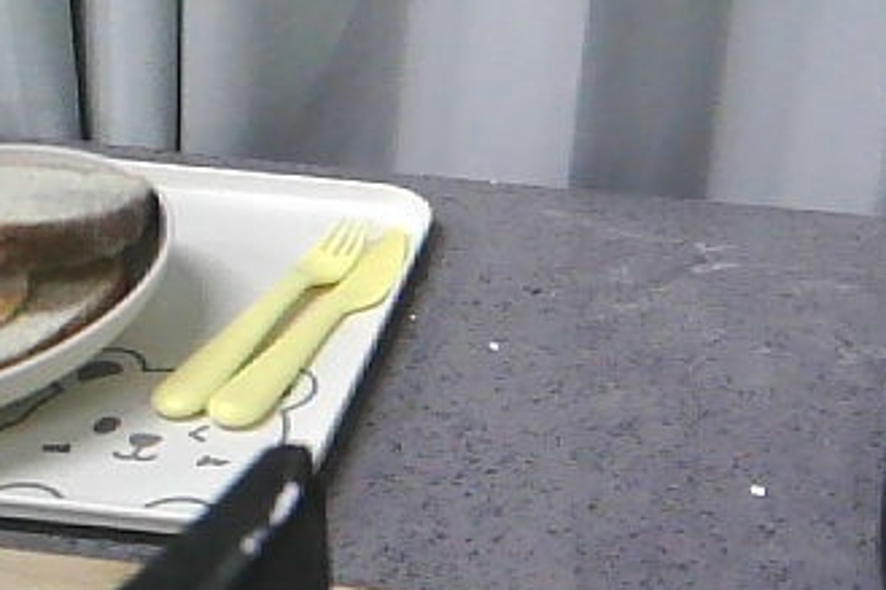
To center on the white rectangular tray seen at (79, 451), the arm must translate left.
The forward distance from the fingertips along the tool axis to the white rectangular tray is 31.9 cm.
